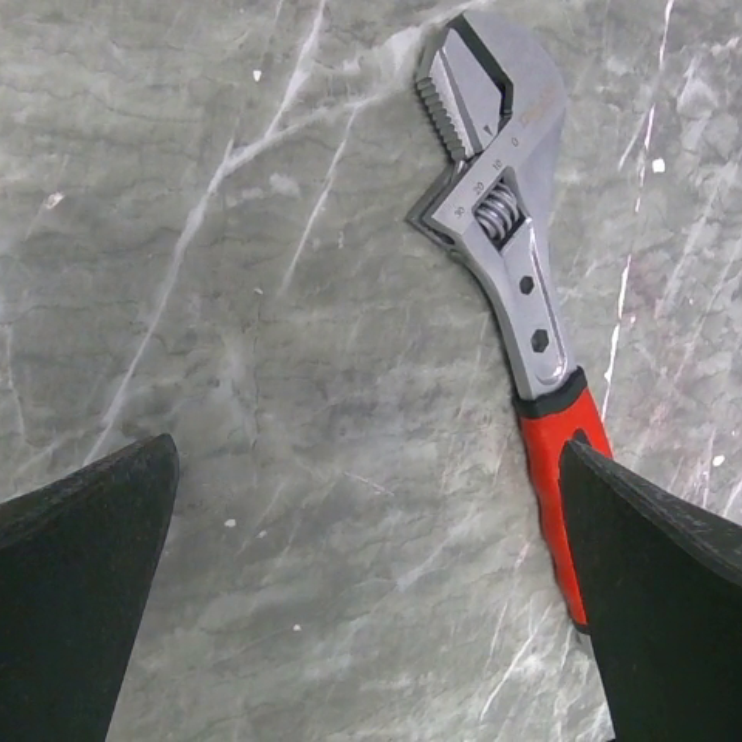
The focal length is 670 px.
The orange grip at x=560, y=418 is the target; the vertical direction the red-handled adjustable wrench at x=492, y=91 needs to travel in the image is down.
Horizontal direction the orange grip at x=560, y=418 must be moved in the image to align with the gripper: left.
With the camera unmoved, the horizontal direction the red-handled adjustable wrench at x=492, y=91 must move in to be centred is left.
